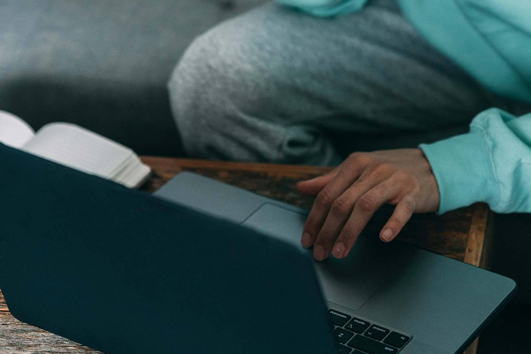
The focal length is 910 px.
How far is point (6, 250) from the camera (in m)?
0.727
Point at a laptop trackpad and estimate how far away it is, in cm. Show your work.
Pixel: (332, 270)
Opposite edges: (253, 213), (380, 285)
Size in the image = √((380 - 253)² + (285 - 213)²) = 146 px
Physical size ≈ 13.0 cm
Depth = focal length × physical size / size in the image = 910 × 13.0 / 146 = 81.0 cm
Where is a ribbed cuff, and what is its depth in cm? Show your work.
Pixel: (463, 171)
Opposite edges: (449, 137), (475, 202)
Size in the image = √((475 - 449)² + (202 - 137)²) = 70 px
Physical size ≈ 6.5 cm
Depth = focal length × physical size / size in the image = 910 × 6.5 / 70 = 84.5 cm
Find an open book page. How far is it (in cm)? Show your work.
Pixel: (87, 152)
Opposite edges: (34, 136), (147, 174)
Size in the image = √((147 - 34)² + (174 - 136)²) = 119 px
Physical size ≈ 12.8 cm
Depth = focal length × physical size / size in the image = 910 × 12.8 / 119 = 97.9 cm
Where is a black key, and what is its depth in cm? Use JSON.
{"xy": [372, 347], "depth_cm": 71.5}
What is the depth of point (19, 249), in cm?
71.7
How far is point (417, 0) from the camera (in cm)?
108.5
